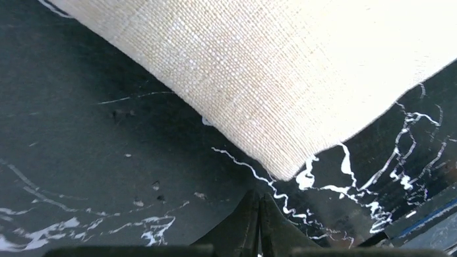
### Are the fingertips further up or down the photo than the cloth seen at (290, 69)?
The fingertips are further down in the photo.

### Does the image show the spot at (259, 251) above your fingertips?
No.

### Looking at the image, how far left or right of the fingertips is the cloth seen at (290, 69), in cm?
Roughly 1.1 cm right.

